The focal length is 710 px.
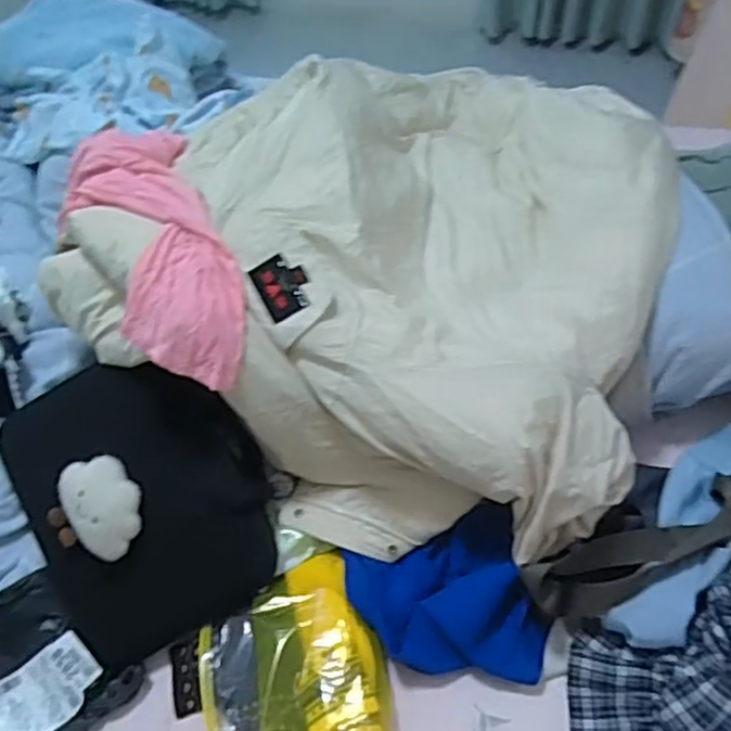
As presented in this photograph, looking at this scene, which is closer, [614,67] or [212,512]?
[212,512]

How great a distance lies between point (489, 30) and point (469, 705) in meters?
2.452

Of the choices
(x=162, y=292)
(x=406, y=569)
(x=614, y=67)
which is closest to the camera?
(x=162, y=292)

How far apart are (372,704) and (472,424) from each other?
0.299 metres

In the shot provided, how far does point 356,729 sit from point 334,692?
0.040 m

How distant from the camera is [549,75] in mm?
2594

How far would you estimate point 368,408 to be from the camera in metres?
0.725

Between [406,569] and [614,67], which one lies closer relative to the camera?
[406,569]

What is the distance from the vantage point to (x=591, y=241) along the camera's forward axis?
2.781 ft

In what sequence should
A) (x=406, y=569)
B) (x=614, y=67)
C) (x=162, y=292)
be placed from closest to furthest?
(x=162, y=292)
(x=406, y=569)
(x=614, y=67)

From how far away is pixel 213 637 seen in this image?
0.767m

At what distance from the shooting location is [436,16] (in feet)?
8.638

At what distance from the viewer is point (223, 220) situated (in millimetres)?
763

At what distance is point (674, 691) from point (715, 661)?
1.94 inches

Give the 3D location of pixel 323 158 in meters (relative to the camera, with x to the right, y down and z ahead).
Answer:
(-0.047, -0.231, 0.797)

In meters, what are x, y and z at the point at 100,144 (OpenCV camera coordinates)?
(-0.316, -0.263, 0.849)

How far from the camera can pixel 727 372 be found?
0.858 metres

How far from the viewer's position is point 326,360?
0.729 m

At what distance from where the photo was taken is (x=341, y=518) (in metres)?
0.822

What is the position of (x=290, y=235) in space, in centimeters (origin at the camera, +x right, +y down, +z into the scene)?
(-8.0, -13.8, 75.8)

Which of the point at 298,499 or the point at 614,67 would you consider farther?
the point at 614,67

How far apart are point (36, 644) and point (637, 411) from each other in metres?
0.733

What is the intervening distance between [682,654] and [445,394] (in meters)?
0.354
